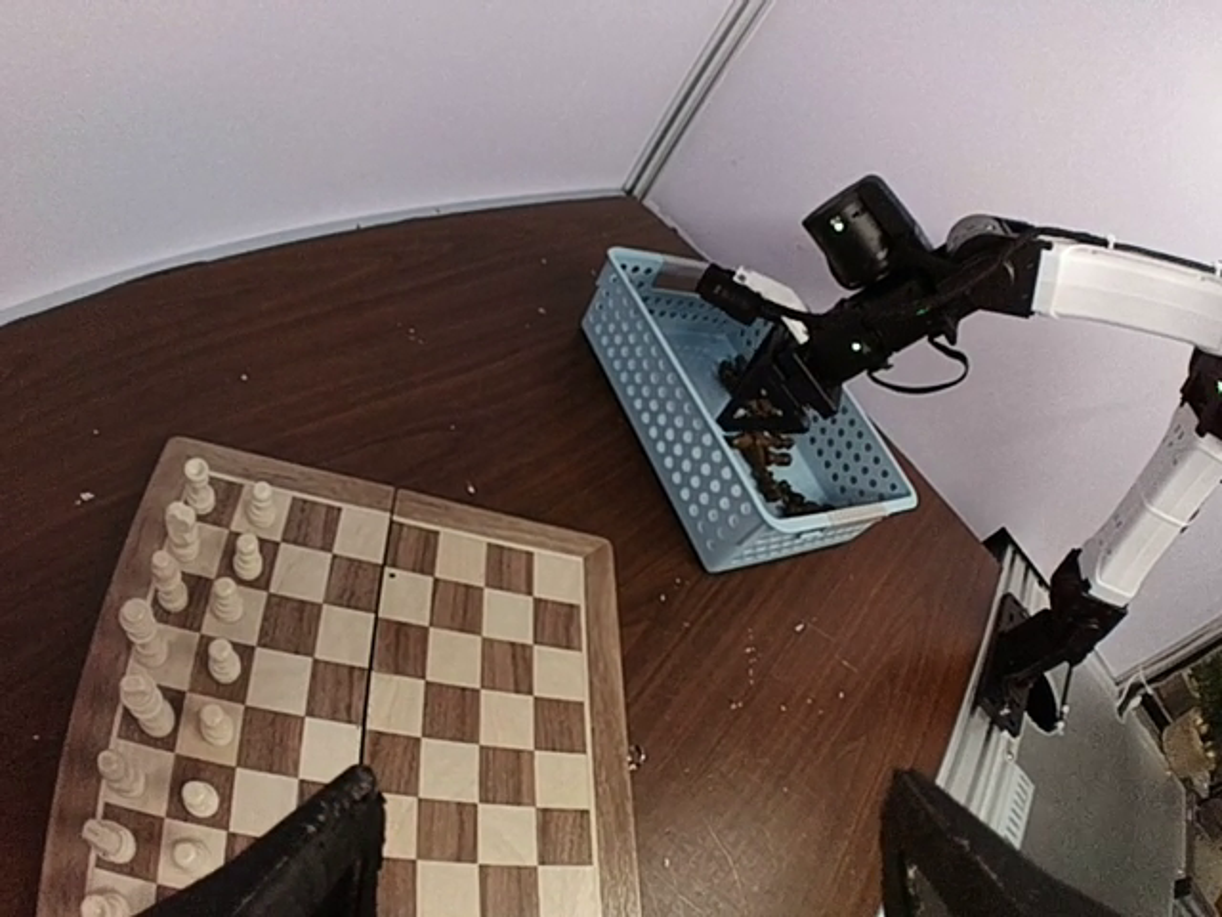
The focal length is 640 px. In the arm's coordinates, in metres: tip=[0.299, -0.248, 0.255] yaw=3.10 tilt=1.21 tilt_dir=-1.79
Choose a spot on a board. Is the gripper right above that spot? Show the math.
Board: at (422, 639)
Spot straight below the gripper: (422, 893)
Gap right in the picture ~ -0.019 m
Gap up in the picture ~ 0.129 m
Picture right, in the arm's axes = (cos(yaw), sin(yaw)) = (cos(3.10), sin(3.10)) = (-0.999, 0.042)
Picture up, in the arm's axes = (-sin(yaw), cos(yaw)) = (-0.042, -0.999)
Move = gap right * picture right + gap up * picture up = -0.019 * (-0.999, 0.042) + 0.129 * (-0.042, -0.999) = (0.014, -0.130) m
Goal = tip + move = (0.299, -0.248) + (0.014, -0.130) = (0.313, -0.378) m
Distance to move = sqrt(0.014**2 + (-0.130)**2) = 0.131 m
Lined up (within 0.02 m)? 0.131 >= 0.02, so no
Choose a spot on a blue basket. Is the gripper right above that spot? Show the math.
Blue basket: at (659, 342)
Spot straight below the gripper: (422, 893)
Gap right in the picture ~ 0.095 m
Gap up in the picture ~ 0.384 m
Picture right, in the arm's axes = (cos(yaw), sin(yaw)) = (cos(3.10), sin(3.10)) = (-0.999, 0.042)
Picture up, in the arm's axes = (-sin(yaw), cos(yaw)) = (-0.042, -0.999)
Move = gap right * picture right + gap up * picture up = 0.095 * (-0.999, 0.042) + 0.384 * (-0.042, -0.999) = (-0.111, -0.380) m
Goal = tip + move = (0.299, -0.248) + (-0.111, -0.380) = (0.188, -0.628) m
Distance to move = sqrt((-0.111)**2 + (-0.380)**2) = 0.396 m
Lined up (within 0.02 m)? 0.396 >= 0.02, so no
